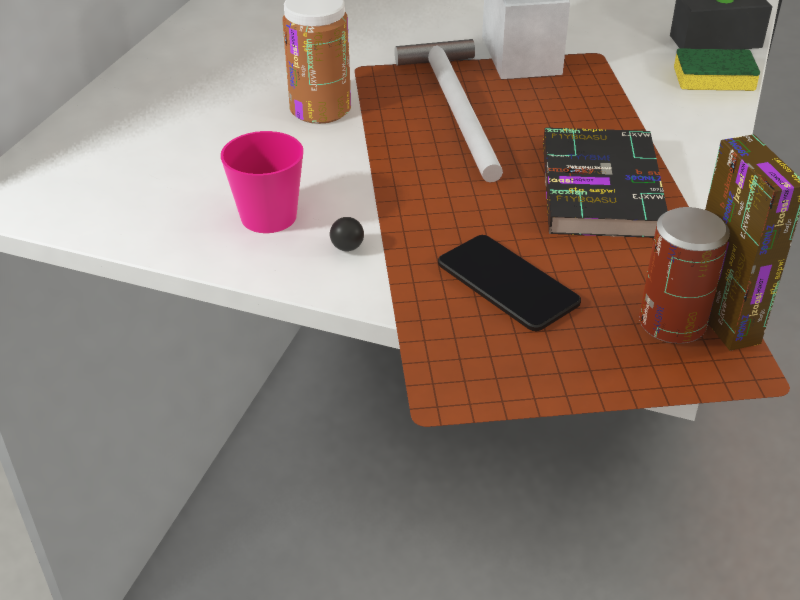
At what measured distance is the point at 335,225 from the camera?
3.652ft

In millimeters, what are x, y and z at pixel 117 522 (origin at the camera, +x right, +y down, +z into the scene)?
(-483, 380, 1776)

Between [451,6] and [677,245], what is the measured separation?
0.795m

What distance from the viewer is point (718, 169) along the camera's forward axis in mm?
964

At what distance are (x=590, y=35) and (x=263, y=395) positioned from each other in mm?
1096

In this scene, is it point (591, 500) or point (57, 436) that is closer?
point (57, 436)

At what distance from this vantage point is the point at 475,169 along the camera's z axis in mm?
1254

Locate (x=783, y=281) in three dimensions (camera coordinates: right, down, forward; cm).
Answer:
(93.5, -4.5, 253.4)

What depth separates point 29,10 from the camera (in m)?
1.273

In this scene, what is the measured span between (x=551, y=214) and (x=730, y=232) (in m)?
0.228

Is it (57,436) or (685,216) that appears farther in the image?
(57,436)

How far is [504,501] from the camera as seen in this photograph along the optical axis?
202.2 centimetres

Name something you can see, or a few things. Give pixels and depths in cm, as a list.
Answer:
- book (602, 182): 118.9 cm
- can (683, 274): 95.7 cm

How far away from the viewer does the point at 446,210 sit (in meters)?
1.189

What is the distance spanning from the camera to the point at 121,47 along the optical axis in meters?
1.477

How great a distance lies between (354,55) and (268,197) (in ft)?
1.450

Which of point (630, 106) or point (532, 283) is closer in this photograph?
point (532, 283)

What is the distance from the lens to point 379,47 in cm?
150.1
